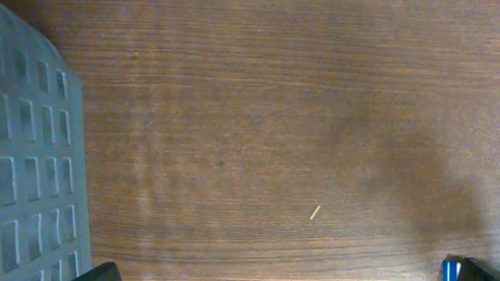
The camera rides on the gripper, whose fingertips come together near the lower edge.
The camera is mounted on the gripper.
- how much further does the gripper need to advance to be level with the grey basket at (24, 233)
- approx. 10.2 cm
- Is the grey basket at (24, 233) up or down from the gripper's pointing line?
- down
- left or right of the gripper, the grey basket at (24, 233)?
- left
